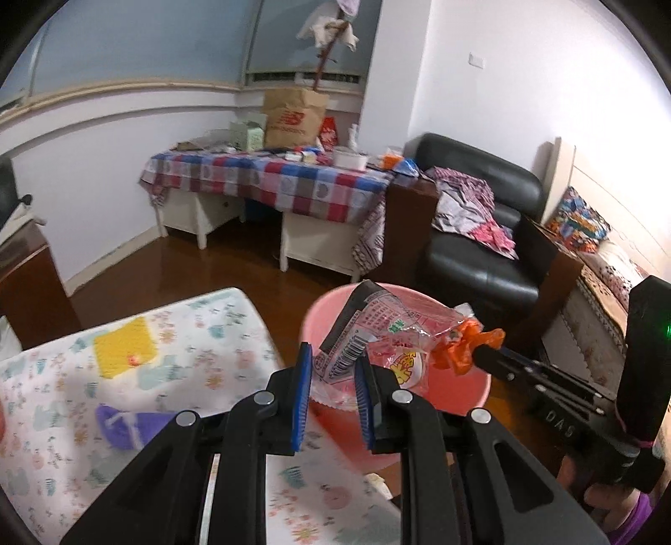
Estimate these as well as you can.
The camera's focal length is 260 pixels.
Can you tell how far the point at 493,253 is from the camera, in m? About 0.951 meters.
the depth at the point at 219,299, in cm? About 31.4 centimeters.
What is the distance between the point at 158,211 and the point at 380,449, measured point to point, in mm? About 1699 millimeters.
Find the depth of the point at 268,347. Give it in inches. About 10.9 inches.
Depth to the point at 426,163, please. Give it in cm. About 117.2 centimeters.
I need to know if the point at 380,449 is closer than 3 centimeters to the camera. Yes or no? No.
